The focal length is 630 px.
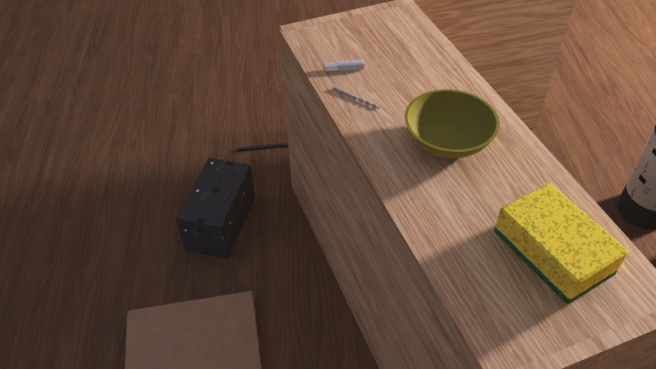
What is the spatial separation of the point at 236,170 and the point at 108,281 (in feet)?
0.754

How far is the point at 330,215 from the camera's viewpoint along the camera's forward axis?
777 millimetres

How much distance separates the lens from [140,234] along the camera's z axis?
35.80 inches

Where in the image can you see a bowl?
[451, 123]

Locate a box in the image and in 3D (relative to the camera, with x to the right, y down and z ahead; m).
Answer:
(216, 208), at (-0.150, 0.032, 0.846)

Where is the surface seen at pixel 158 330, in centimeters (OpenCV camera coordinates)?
(-21.1, 18.1, 77.9)

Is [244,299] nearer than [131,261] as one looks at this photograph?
Yes

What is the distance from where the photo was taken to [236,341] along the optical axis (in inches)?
30.20

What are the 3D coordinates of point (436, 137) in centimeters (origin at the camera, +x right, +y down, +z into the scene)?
(10.9, -4.7, 62.3)

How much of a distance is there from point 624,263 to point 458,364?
0.165 metres

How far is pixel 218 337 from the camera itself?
77.1 cm

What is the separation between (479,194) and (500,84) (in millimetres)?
430

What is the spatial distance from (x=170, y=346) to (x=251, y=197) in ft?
0.850

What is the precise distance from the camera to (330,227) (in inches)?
31.47

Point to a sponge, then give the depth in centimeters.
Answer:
(559, 242), 49.7 centimeters

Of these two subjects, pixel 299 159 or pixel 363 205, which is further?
pixel 299 159

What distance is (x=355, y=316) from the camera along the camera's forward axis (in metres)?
0.803

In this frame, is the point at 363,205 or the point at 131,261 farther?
the point at 131,261

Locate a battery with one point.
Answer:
[343, 66]

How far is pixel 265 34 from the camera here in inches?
49.17

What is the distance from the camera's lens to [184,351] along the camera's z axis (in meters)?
0.758
